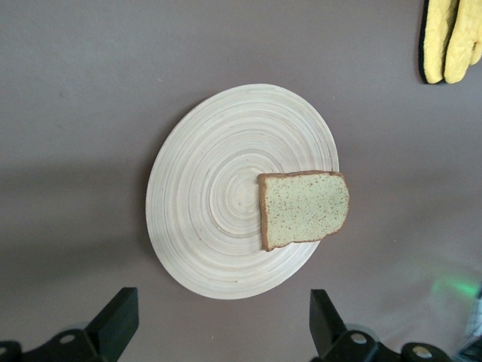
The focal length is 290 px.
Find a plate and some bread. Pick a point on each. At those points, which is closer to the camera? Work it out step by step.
Plate: at (251, 130), depth ≈ 39.5 cm
Bread: at (303, 205), depth ≈ 44.0 cm
Comparison: 39.5 < 44.0
Answer: plate
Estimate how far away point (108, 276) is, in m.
0.357
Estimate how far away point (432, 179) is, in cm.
68.3
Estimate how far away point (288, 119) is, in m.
0.412
